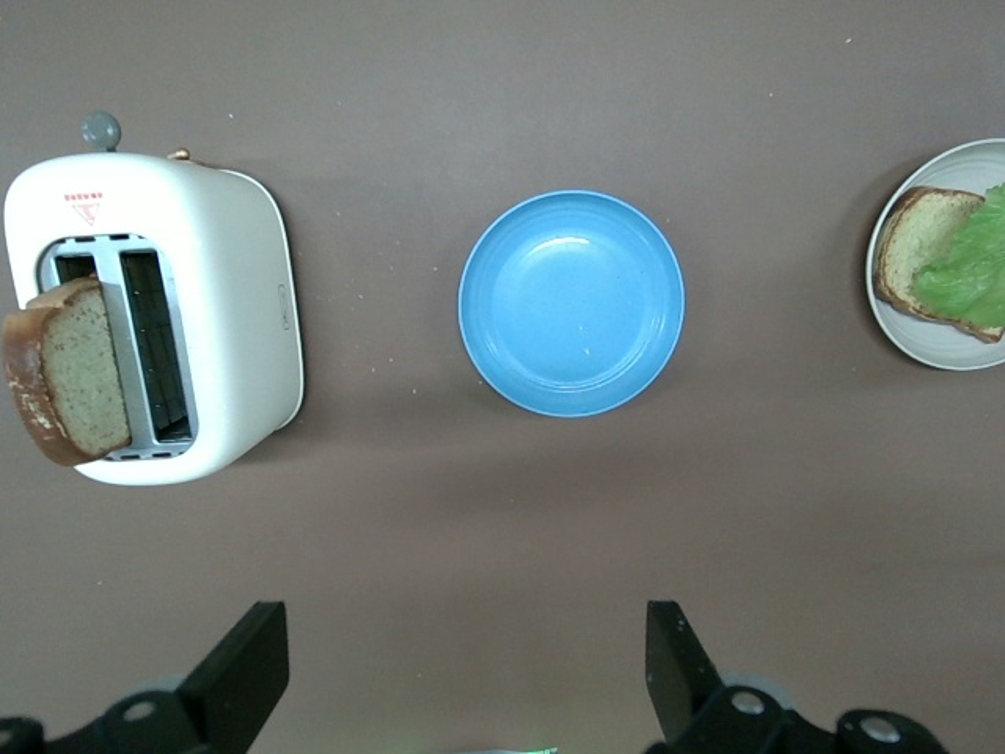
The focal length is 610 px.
For a robot that picked up the toaster at pixel (179, 236), which way would it carry it to reach the blue plate at pixel (570, 302), left or right in the frame?
A) left B) right
B
The slice at pixel (60, 365) is the destination. Which way should the blue plate at pixel (570, 302) be pushed: left or right?
A) right B) left
B
Suppose the slice at pixel (60, 365) doesn't move. Would the blue plate at pixel (570, 302) have to travel farther from the camera or closer to the camera to reach it?
A) closer B) farther
A
